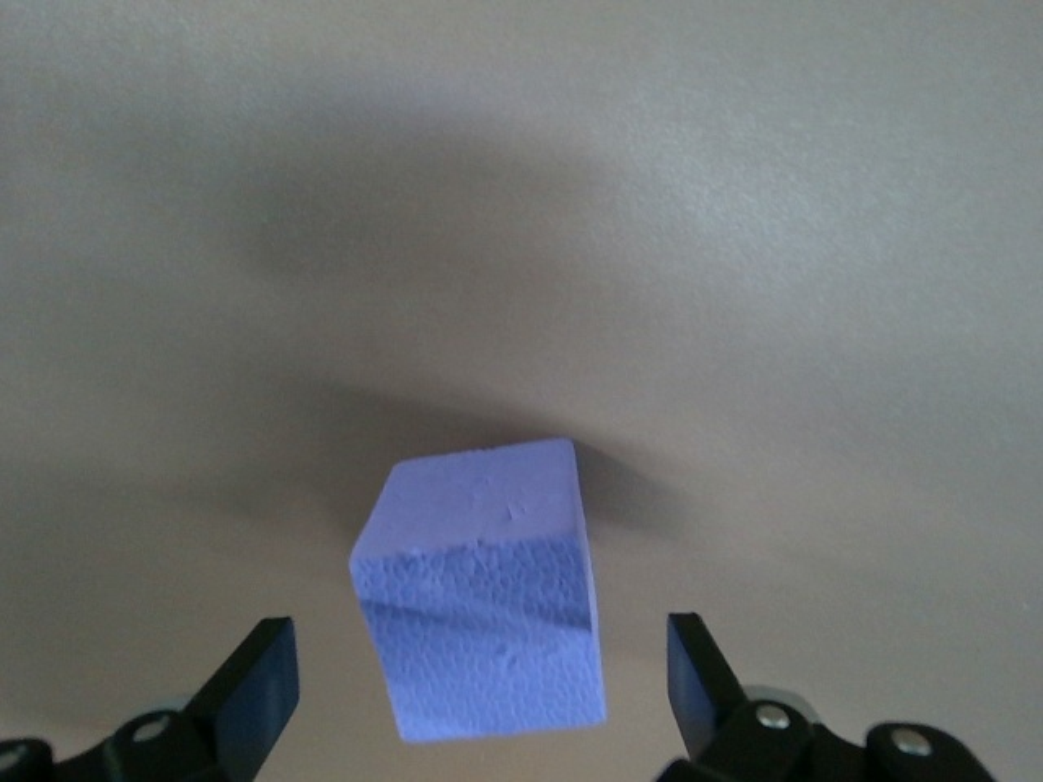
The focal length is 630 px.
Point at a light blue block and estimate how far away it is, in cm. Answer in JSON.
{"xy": [473, 574], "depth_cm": 14.9}
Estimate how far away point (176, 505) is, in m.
0.218
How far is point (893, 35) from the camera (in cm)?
16.0
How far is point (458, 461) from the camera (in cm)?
19.6
